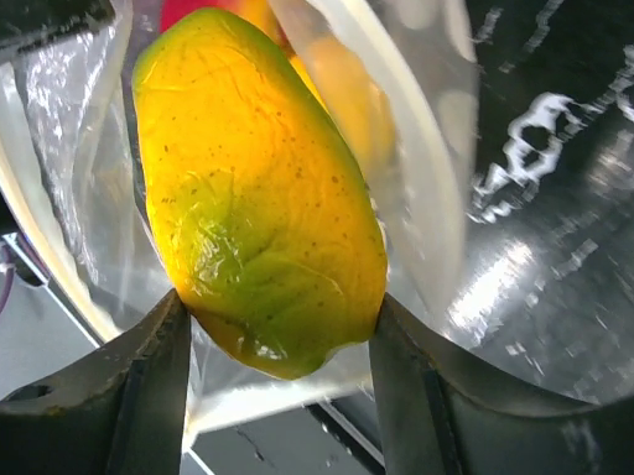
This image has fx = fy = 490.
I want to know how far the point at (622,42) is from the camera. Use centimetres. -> 21.5 cm
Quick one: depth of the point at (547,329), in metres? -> 0.255 m
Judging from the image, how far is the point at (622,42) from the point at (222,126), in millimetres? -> 193 mm
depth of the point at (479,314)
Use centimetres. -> 27.0 cm
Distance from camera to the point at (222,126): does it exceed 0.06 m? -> yes
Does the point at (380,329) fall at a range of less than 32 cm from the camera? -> yes
